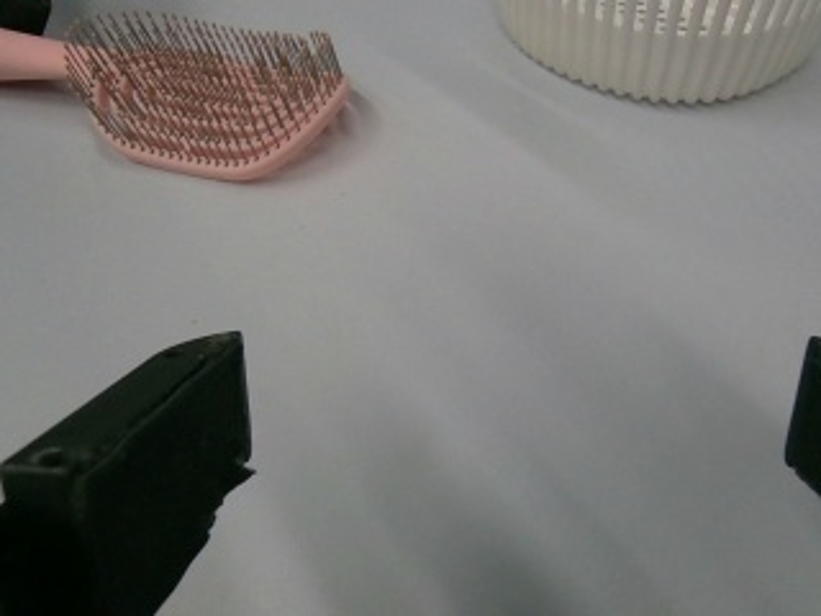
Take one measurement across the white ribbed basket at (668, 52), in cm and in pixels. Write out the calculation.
Actual span ≈ 11.8 cm
Edges: (524, 52), (812, 52)
Span in the image = 812 - 524 = 288 px
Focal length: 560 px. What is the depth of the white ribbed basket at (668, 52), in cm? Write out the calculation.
Distance = focal length * actual span / span in the image = 560 * 11.8 / 288 = 22.9 cm
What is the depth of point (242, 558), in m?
0.14
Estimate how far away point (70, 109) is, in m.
0.27
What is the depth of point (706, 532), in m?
0.14
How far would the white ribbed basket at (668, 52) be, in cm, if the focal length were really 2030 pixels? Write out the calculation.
Distance = focal length * actual span / span in the image = 2030 * 11.8 / 288 = 83.2 cm
